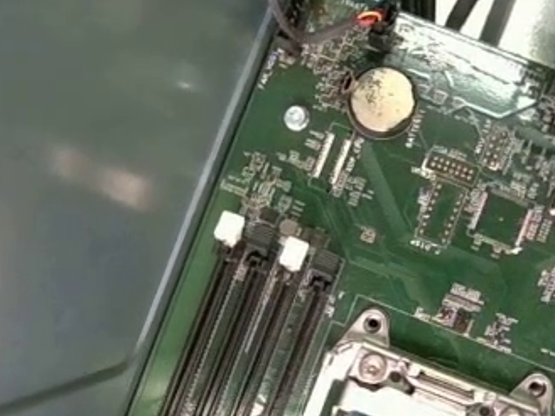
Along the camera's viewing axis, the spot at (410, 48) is 21.4 cm out.
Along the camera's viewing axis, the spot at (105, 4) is 12.8 cm out.
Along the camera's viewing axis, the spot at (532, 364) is 19.8 cm out.
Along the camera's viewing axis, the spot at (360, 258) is 21.0 cm out.
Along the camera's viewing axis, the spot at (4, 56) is 10.7 cm out.
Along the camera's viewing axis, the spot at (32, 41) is 11.2 cm out.
